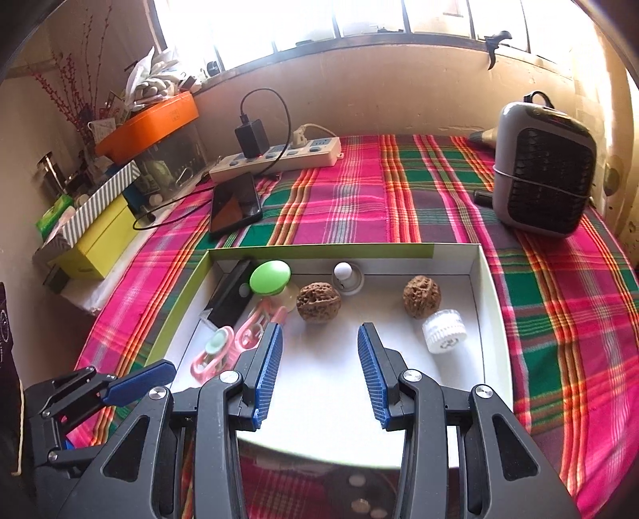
Which is farther from the spot the photo was taken from, point (455, 80) or point (117, 323)?
Point (455, 80).
What's the front-to-back distance from point (270, 205) to point (199, 115), relative to the camera? Measure in centimetres.
15.8cm.
Which is more close to camera, point (383, 181) or point (461, 204)?
Point (461, 204).
What is the distance between the camera and point (384, 234)? Measure in centimetres.
23.6cm.
How far is it from point (270, 205) over to point (455, 80)? Measure in centimetres.
44.0cm.
